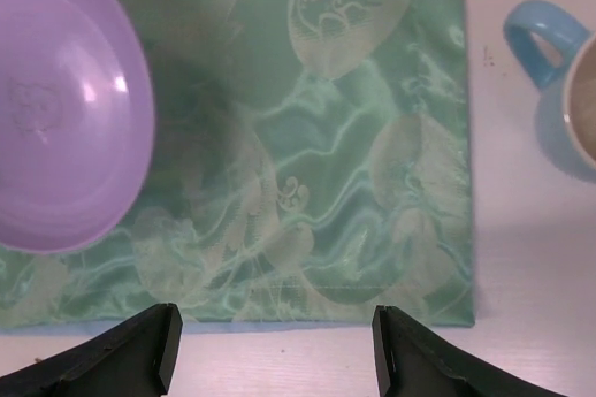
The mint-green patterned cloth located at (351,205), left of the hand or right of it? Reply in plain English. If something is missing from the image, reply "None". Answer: I'm going with right.
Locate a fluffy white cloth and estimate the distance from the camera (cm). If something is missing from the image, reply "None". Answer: None
